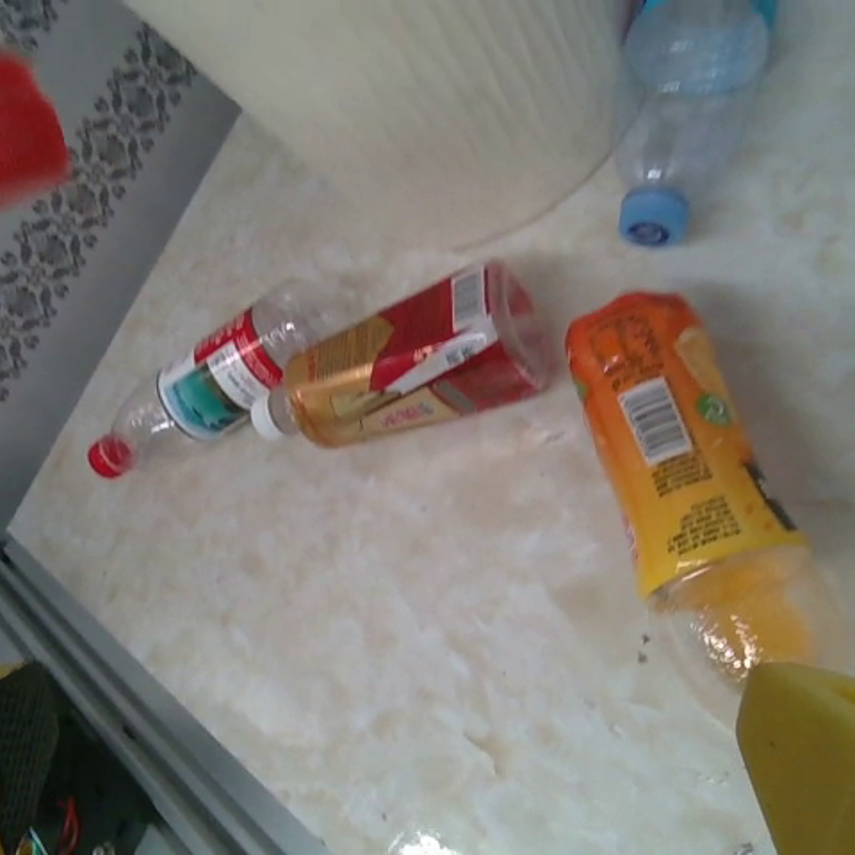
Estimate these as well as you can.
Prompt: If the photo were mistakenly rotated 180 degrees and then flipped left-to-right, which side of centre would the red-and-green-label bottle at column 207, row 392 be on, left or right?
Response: left

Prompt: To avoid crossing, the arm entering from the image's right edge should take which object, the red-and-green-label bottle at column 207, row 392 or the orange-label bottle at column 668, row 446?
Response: the orange-label bottle

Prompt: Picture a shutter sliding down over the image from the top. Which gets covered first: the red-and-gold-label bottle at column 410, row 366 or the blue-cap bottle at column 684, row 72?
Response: the blue-cap bottle

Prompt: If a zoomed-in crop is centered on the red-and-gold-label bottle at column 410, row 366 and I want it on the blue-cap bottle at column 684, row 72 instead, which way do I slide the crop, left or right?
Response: right

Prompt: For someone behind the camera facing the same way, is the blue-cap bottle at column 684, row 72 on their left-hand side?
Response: no

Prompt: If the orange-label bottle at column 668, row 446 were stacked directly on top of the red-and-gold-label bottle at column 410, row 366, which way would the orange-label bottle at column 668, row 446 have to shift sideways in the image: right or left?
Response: left

